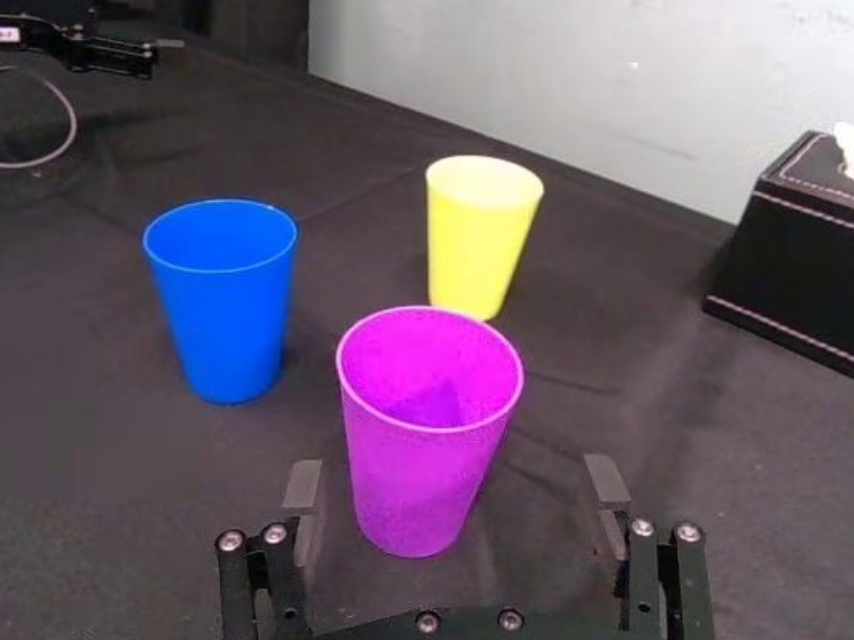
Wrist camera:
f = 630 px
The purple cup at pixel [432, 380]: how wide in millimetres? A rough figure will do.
55

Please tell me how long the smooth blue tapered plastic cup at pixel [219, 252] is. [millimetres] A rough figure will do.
94

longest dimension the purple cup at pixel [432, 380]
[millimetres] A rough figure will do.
91

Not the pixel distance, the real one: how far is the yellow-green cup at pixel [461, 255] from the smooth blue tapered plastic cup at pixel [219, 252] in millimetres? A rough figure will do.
125

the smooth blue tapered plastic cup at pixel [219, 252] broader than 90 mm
no

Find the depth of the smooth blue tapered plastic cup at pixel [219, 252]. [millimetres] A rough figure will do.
307

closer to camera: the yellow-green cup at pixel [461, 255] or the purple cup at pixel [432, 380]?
purple cup

